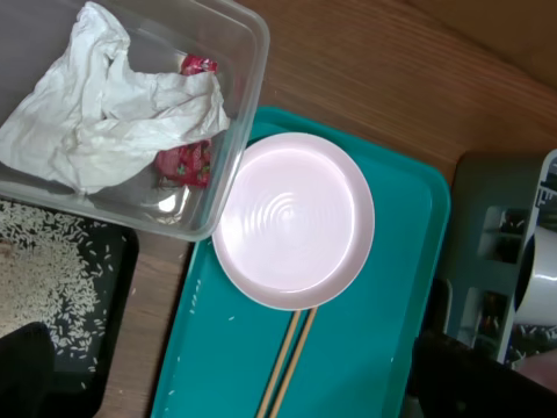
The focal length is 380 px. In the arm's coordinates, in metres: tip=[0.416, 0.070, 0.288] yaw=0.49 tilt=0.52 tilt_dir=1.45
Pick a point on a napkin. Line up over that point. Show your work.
Napkin: at (113, 105)
Spot straight below the gripper: (141, 234)
Error right in the picture ≈ -0.027 m
Error up in the picture ≈ 0.117 m
Picture right, in the arm's axes = (cos(yaw), sin(yaw)) = (cos(0.49), sin(0.49)) = (0.882, 0.471)
Picture up, in the arm's axes = (-sin(yaw), cos(yaw)) = (-0.471, 0.882)
Move = error right × picture right + error up × picture up = -0.027 × (0.882, 0.471) + 0.117 × (-0.471, 0.882) = (-0.079, 0.090) m
New position = tip + move = (0.416, 0.070) + (-0.079, 0.090) = (0.337, 0.160) m
Distance to move = √((-0.079)² + 0.090²) = 0.120 m
Already lined up (within 0.02 m)? 0.120 ≥ 0.02, so no
